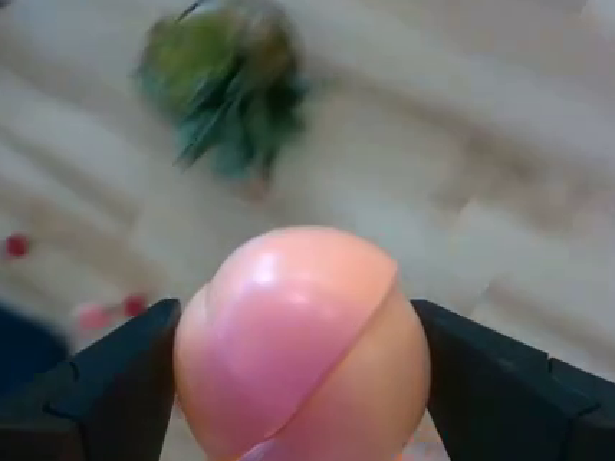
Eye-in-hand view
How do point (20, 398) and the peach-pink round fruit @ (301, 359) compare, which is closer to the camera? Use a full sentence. Looking at point (20, 398) and the peach-pink round fruit @ (301, 359), the camera sits closer to point (20, 398).
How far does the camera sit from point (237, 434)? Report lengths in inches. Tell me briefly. The image puts point (237, 434) at a depth of 3.2 in.
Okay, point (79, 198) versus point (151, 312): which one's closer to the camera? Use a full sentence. Of point (151, 312) and point (79, 198), the one nearer the lens is point (151, 312).
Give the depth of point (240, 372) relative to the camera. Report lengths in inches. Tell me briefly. From the lens, point (240, 372) is about 3.2 in away.
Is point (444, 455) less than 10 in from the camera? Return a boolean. false
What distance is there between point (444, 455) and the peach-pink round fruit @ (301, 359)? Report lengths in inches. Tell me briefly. Straight-line distance, point (444, 455) to the peach-pink round fruit @ (301, 359): 14.5 in.
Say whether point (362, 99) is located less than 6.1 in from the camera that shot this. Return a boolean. false
